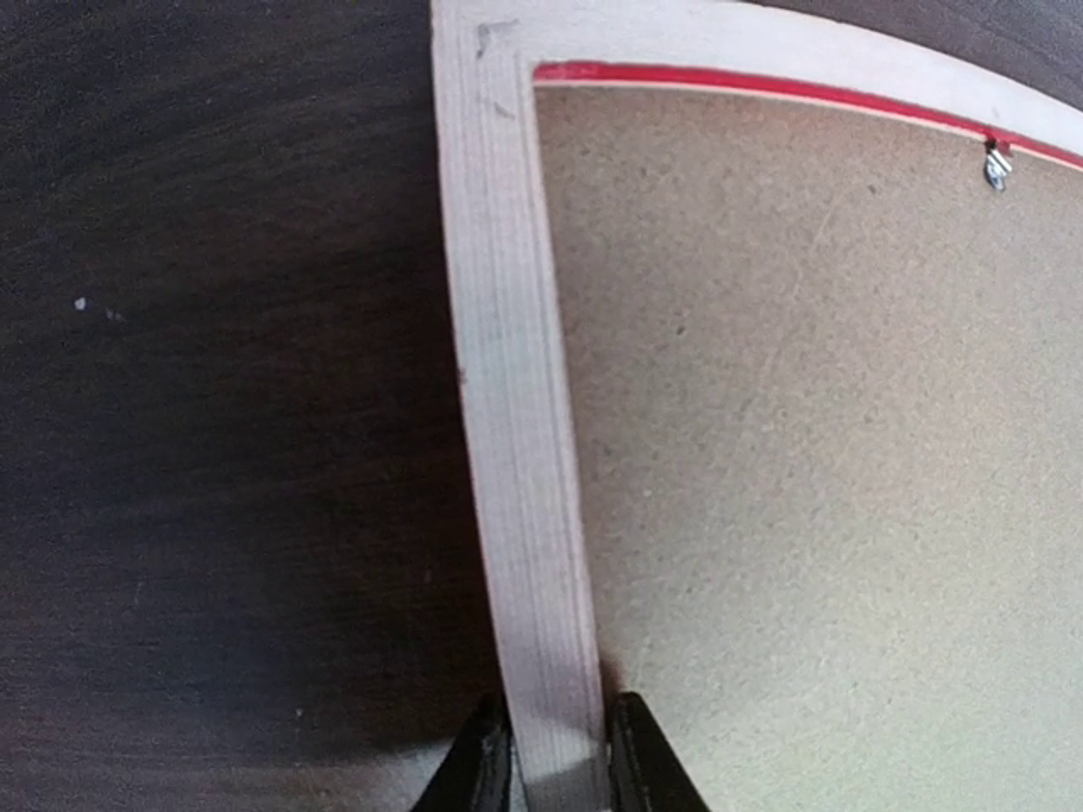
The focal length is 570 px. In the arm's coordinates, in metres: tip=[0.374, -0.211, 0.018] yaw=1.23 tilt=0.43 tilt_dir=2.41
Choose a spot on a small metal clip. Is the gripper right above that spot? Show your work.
Small metal clip: at (999, 168)
Going straight down, the gripper lands at: (561, 718)
Gap right in the picture ≈ 0.114 m
Gap up in the picture ≈ 0.118 m
Picture right, in the arm's axes = (cos(yaw), sin(yaw)) = (cos(1.23), sin(1.23)) = (0.334, 0.942)
Picture up, in the arm's axes = (-sin(yaw), cos(yaw)) = (-0.942, 0.334)
Move = gap right × picture right + gap up × picture up = 0.114 × (0.334, 0.942) + 0.118 × (-0.942, 0.334) = (-0.073, 0.147) m
Target = tip + move = (0.374, -0.211) + (-0.073, 0.147) = (0.301, -0.064) m
Distance to move = √((-0.073)² + 0.147²) = 0.164 m
Lined up (within 0.02 m)? 0.164 ≥ 0.02, so no
